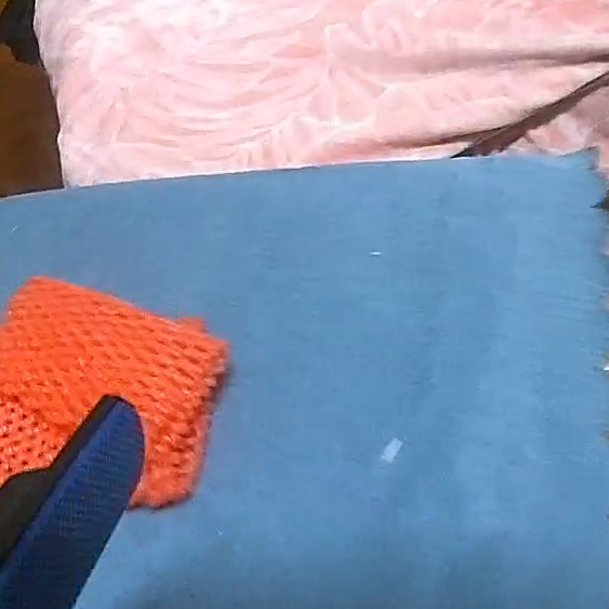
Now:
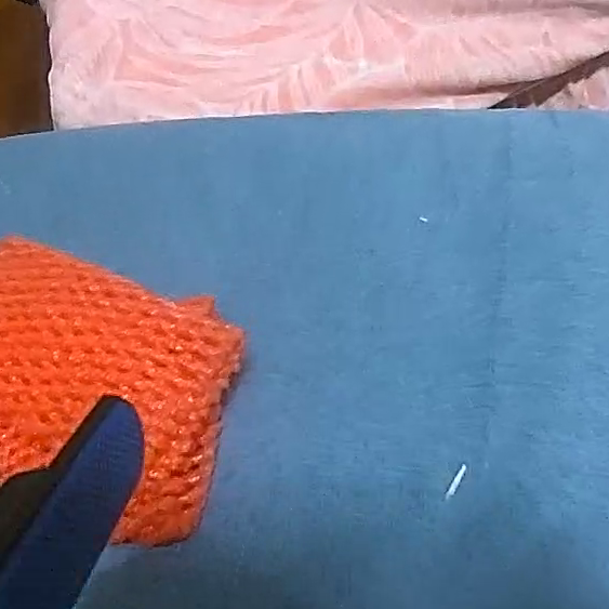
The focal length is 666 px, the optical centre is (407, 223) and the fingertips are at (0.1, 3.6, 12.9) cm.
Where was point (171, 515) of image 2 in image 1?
[171, 482]
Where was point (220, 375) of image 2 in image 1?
[209, 375]
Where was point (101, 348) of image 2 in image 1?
[116, 355]
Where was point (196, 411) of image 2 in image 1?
[191, 402]
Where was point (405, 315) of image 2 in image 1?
[358, 328]
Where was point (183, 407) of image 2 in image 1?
[181, 398]
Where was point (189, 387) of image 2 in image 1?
[186, 383]
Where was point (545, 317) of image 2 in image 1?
[474, 327]
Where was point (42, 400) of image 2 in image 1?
[71, 397]
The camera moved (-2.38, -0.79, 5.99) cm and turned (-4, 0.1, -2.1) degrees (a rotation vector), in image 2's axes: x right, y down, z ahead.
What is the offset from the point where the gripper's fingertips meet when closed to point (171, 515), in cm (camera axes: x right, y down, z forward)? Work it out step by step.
Match in image 1: (171, 482)
Lens distortion: noticeable, but triangulation still works here
With the camera's turn undone = (171, 482) rotated by (4, -0.1, 2.1) degrees = (167, 421)
Disparity in y = 421 - 515 = -94 px
Pixels from centre = 421 - 223 = 198 px
Depth = (focal length * move down - pixels from centre * move ahead) / disparity = (666 * (-0.79) - 198 * 5.99) / (-94) = (-526.14 - 1186.02) / (-94) = -1712.16 / (-94) = 18.2 cm
Right of the camera ~ -7.3 cm
Down from the camera ~ 9.1 cm
Offset = (right, down, depth) - fingertips = (-7.3, 9.1, 18.2) - (0.1, 3.6, 12.9) = (-7.4, 5.5, 5.3) cm
Is that point where the fingertips would close? no
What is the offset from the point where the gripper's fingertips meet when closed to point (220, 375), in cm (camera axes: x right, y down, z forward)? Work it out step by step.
Match in image 1: (209, 375)
Lens distortion: noticeable, but triangulation still works here
With the camera's turn undone = (209, 375) rotated by (4, -0.1, 2.1) degrees = (206, 320)
Disparity in y = 320 - 375 = -55 px
Pixels from centre = 320 - 223 = 97 px
Depth = (focal length * move down - pixels from centre * move ahead) / disparity = (666 * (-0.79) - 97 * 5.99) / (-55) = (-526.14 - 581.03) / (-55) = -1107.17 / (-55) = 20.1 cm
Right of the camera ~ -6.0 cm
Down from the camera ~ 4.9 cm
Offset = (right, down, depth) - fingertips = (-6.0, 4.9, 20.1) - (0.1, 3.6, 12.9) = (-6.1, 1.3, 7.2) cm
Is that point where the fingertips would close? no
